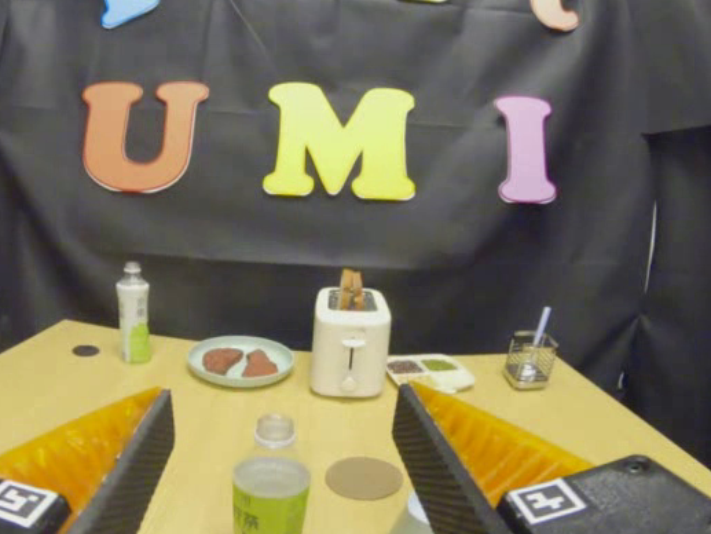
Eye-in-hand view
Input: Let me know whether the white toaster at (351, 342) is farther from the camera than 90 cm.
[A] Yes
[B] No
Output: [B]
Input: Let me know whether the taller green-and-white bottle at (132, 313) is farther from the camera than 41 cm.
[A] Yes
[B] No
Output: [A]
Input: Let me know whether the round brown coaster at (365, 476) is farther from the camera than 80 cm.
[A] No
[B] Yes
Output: [A]
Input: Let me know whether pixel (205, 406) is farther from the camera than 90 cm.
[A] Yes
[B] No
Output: [B]
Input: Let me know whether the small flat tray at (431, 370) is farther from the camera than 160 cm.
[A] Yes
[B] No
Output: [B]
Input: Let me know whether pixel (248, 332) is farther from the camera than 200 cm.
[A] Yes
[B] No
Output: [B]
